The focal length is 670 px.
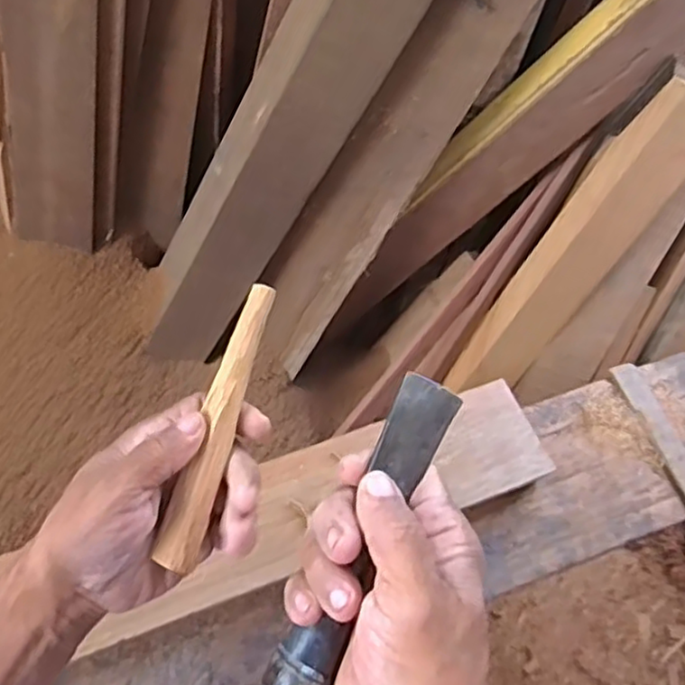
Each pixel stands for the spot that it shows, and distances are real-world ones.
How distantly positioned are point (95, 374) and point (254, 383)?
265 mm

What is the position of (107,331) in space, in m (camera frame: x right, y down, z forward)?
(-0.352, -0.017, 0.986)

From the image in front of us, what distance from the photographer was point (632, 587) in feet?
4.425

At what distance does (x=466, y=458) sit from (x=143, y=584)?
1.550 feet

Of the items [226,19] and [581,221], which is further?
[581,221]

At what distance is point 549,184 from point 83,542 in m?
0.904

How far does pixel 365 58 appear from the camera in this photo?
0.753 m

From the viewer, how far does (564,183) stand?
1.042 m

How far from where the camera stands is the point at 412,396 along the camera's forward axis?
13.41 inches

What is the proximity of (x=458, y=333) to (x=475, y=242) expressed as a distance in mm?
157

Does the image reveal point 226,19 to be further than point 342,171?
No

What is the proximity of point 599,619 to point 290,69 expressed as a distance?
3.744 ft

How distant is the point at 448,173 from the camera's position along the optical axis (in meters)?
0.993

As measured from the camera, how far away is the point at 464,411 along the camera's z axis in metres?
0.809

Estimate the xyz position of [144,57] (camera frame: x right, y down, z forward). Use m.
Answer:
(-0.241, -0.349, 0.785)

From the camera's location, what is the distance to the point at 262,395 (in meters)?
1.141

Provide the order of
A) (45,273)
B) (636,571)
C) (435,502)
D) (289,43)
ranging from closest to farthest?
1. (435,502)
2. (289,43)
3. (45,273)
4. (636,571)

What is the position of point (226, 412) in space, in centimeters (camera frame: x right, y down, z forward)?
(-6.5, 3.9, 37.8)

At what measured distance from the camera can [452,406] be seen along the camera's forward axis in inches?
13.59

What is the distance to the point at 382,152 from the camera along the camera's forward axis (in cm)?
89.4

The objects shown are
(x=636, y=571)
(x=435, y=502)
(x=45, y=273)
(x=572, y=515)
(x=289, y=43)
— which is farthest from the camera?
(x=636, y=571)

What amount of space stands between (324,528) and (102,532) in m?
0.115

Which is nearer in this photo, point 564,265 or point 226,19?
point 226,19
